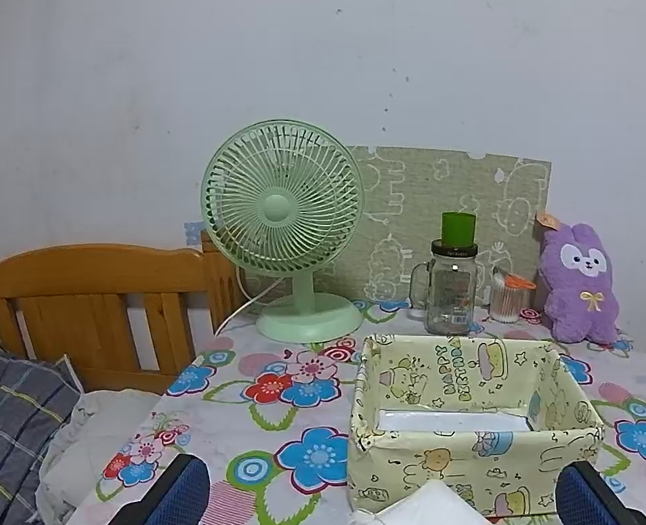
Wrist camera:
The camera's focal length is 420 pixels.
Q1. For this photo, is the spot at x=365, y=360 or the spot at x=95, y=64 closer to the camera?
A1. spot at x=365, y=360

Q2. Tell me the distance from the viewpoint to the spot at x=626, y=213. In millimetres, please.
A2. 641

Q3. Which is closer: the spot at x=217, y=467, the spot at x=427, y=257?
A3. spot at x=217, y=467

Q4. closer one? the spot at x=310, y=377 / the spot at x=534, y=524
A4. spot at x=534, y=524

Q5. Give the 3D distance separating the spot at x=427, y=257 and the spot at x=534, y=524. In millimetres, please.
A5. 529

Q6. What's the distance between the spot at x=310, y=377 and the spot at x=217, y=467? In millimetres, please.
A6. 188

